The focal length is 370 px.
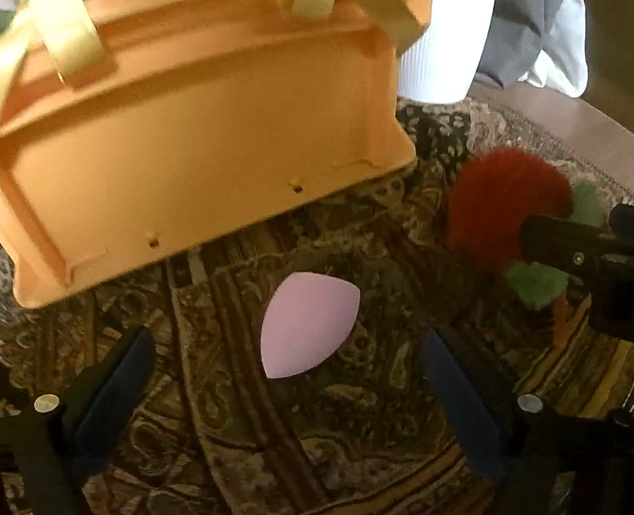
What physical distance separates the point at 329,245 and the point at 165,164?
4.04 inches

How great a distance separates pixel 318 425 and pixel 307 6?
180 millimetres

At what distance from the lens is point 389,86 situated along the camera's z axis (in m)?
0.21

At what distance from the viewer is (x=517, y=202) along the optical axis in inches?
6.22

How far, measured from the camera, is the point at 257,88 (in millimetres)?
166

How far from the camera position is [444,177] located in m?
0.26

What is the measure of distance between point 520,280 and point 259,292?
0.441ft

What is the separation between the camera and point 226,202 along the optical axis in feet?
0.69

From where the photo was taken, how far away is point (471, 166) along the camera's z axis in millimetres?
181

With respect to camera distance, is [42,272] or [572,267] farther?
[42,272]

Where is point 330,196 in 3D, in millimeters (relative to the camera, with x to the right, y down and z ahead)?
(9, -40, 242)

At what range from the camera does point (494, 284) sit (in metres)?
0.19

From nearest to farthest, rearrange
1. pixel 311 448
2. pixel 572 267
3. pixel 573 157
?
pixel 572 267 < pixel 311 448 < pixel 573 157

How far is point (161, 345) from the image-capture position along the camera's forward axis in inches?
6.69

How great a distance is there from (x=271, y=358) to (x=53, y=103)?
0.460ft

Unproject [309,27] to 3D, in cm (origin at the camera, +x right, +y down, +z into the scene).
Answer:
(-0.2, -10.6, 14.7)

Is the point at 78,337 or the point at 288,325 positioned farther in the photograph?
the point at 78,337
